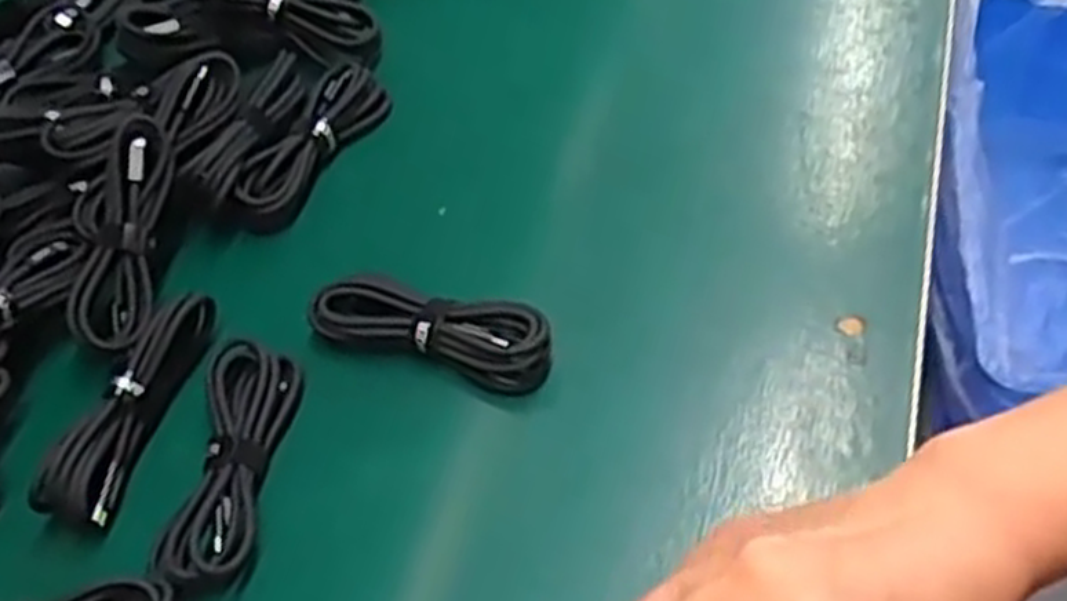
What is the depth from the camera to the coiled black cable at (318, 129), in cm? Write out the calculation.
Edge pixels: (233, 197), (377, 80)
True span across the view ~ 9.4 cm
Apparent span = sqrt((377 - 233)**2 + (197 - 80)**2) = 186 px
Focal length ~ 1110 px
Depth = focal length * true span / apparent span = 1110 * 9.4 / 186 = 56.1 cm
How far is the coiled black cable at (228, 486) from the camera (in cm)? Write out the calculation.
Edge pixels: (266, 349), (189, 597)
True span across the view ~ 10.4 cm
Apparent span = sqrt((266 - 189)**2 + (597 - 349)**2) = 260 px
Depth = focal length * true span / apparent span = 1110 * 10.4 / 260 = 44.4 cm
